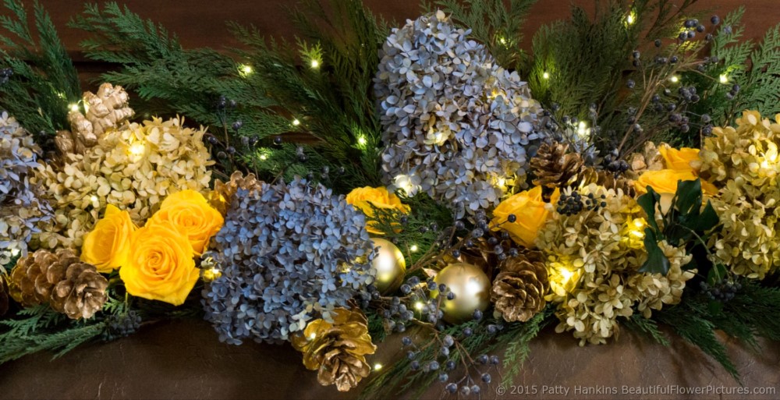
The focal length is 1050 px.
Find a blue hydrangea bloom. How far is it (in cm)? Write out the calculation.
Location: (452, 117)
Endpoints: (408, 22), (494, 204)
Span in the image = sqrt((494 - 408)^2 + (204 - 22)^2) = 201 px
True span ≈ 20.1 cm
Distance = focal length * true span / span in the image = 1050 * 20.1 / 201 = 105.0 cm
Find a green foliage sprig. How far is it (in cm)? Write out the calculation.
Location: (676, 223)
Endpoints: (640, 271), (700, 181)
Span in the image = sqrt((700 - 640)^2 + (271 - 181)^2) = 108 px
True span ≈ 10.0 cm
Distance = focal length * true span / span in the image = 1050 * 10.0 / 108 = 97.2 cm
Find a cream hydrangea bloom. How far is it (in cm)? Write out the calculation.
Location: (122, 177)
Endpoints: (40, 235), (202, 139)
Span in the image = sqrt((202 - 40)^2 + (235 - 139)^2) = 188 px
True span ≈ 18.7 cm
Distance = focal length * true span / span in the image = 1050 * 18.7 / 188 = 104.4 cm
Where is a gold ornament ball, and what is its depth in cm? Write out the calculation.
Location: (464, 291)
Endpoints: (462, 322), (465, 263)
Span in the image = sqrt((465 - 462)^2 + (322 - 263)^2) = 59 px
True span ≈ 5.8 cm
Distance = focal length * true span / span in the image = 1050 * 5.8 / 59 = 103.2 cm
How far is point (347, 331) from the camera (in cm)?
97.7
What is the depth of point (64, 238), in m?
1.028
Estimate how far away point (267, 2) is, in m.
1.208
